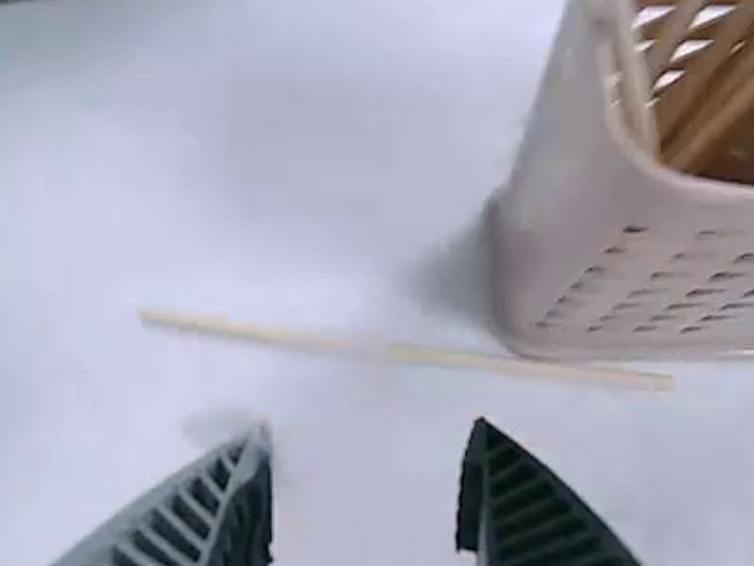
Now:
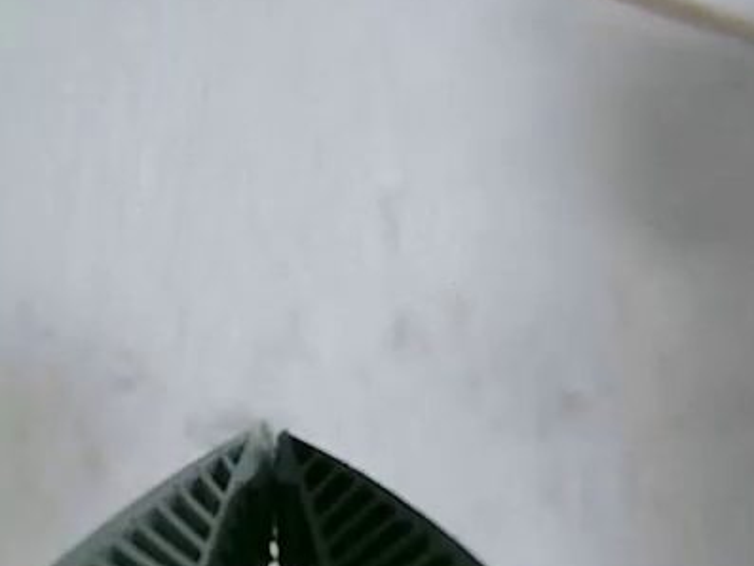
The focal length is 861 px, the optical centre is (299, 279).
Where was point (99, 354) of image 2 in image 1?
out of view
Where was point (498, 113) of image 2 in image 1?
hidden
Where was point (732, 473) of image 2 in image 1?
out of view
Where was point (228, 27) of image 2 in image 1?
out of view
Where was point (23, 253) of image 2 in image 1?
out of view
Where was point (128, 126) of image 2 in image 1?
out of view
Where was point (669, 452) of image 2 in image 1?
out of view
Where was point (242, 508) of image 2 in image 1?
on the gripper
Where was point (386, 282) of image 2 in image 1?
out of view
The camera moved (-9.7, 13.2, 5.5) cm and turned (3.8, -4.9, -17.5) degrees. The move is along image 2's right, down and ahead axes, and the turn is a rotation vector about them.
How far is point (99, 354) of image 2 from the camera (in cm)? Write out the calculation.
Same point in image 1: out of view, so can't triangulate
Estimated depth ≈ 21.2 cm
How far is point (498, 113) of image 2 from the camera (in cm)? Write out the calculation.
Same point in image 1: hidden, so can't triangulate
Estimated depth ≈ 22.7 cm
